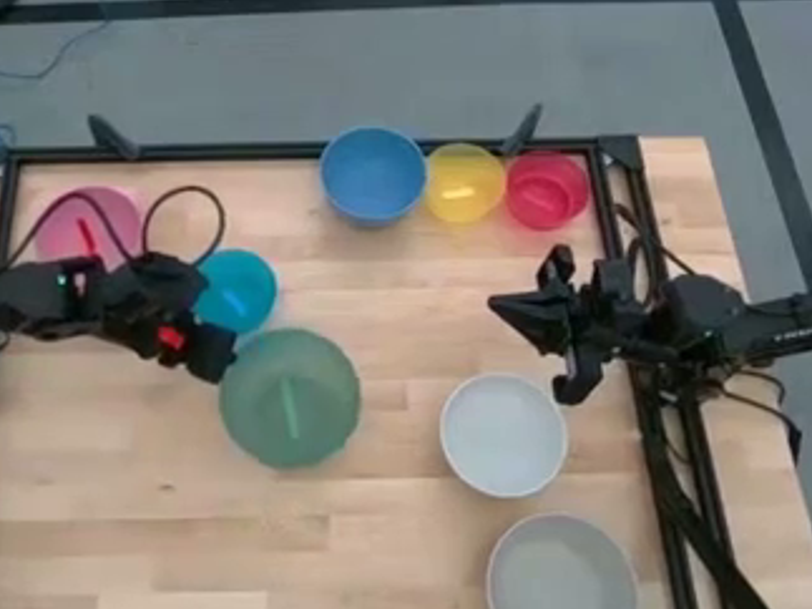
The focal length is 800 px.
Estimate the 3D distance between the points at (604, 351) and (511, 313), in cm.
10.8
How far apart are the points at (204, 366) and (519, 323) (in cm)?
33.7
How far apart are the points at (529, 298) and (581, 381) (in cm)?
10.7
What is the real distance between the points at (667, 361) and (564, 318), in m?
0.135
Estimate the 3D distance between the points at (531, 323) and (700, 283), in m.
0.166
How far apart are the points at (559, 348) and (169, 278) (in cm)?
41.1
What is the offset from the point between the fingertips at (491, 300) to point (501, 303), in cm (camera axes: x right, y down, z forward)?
0.9, 0.2, -0.8
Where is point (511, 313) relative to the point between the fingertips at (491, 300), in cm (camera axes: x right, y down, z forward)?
2.0, 1.3, -0.5
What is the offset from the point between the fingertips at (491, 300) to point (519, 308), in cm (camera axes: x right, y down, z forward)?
2.6, 0.7, -1.1
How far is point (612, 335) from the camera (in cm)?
83.2
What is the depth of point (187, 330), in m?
0.917
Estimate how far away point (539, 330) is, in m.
0.848
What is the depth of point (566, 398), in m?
0.802
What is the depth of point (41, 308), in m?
0.791
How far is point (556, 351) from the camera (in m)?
0.840
